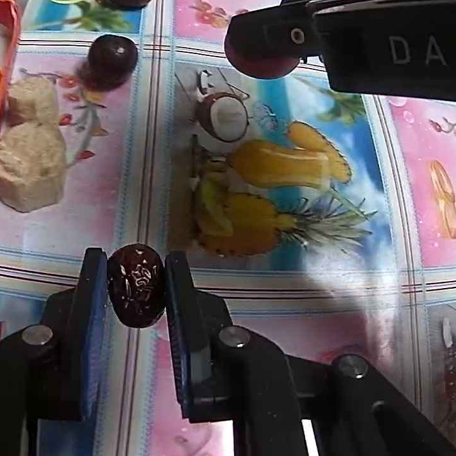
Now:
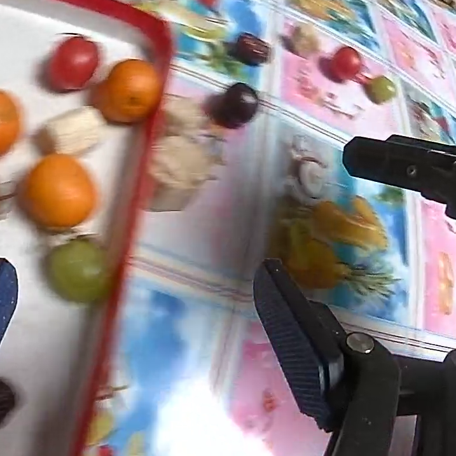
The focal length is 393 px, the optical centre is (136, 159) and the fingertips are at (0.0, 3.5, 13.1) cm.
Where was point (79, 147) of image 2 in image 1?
out of view
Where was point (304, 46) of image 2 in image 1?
out of view
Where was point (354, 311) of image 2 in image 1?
[312, 271]
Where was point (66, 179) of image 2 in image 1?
out of view
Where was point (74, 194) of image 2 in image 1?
out of view
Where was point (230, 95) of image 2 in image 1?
[95, 52]
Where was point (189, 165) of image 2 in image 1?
[35, 153]
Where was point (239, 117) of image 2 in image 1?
[117, 74]
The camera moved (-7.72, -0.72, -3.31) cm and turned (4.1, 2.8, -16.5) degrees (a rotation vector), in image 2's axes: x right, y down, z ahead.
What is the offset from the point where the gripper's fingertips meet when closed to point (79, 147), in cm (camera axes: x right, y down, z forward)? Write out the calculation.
Match in image 1: out of view, so can't triangulate
Estimated depth ≈ 19.0 cm
Right of the camera = (x - centre x) · depth / focal length = (79 - 136) · 19.0 / 393 = -2.8 cm
Down from the camera = (y - centre y) · depth / focal length = (147 - 159) · 19.0 / 393 = -0.6 cm
Offset = (right, down, depth) - fingertips = (-2.8, -0.6, 19.0) - (0.0, 3.5, 13.1) = (-2.8, -4.1, 5.9) cm
If I closed now, would that point be between the fingertips? no
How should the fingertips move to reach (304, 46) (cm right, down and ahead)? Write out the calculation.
Match in image 1: out of view, so can't triangulate
Estimated depth ≈ 29.8 cm
Right of the camera ≈ 14.1 cm
Down from the camera ≈ -9.4 cm
Offset = (right, down, depth) - fingertips = (14.1, -9.4, 29.8) - (0.0, 3.5, 13.1) = (14.1, -12.9, 16.7) cm
If I closed now, would that point be between the fingertips? no
